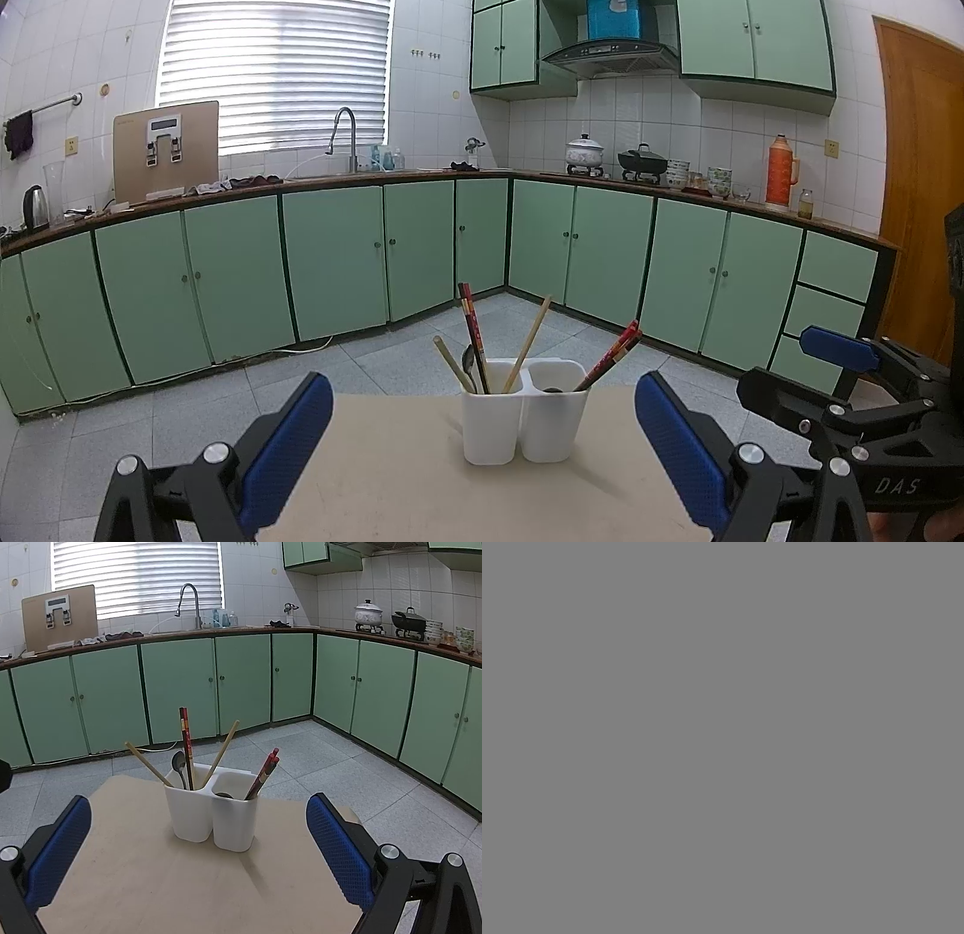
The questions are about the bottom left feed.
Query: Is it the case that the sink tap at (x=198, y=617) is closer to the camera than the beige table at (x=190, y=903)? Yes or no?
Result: no
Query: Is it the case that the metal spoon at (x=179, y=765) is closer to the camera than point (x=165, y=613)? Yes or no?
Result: yes
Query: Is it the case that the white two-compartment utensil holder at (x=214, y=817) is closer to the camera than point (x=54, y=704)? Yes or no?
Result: yes
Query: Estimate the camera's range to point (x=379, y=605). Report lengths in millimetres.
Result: That's 1856 millimetres.
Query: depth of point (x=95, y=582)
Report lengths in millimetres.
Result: Looks like 1577 millimetres.
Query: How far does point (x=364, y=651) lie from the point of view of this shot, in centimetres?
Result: Roughly 159.1 centimetres.
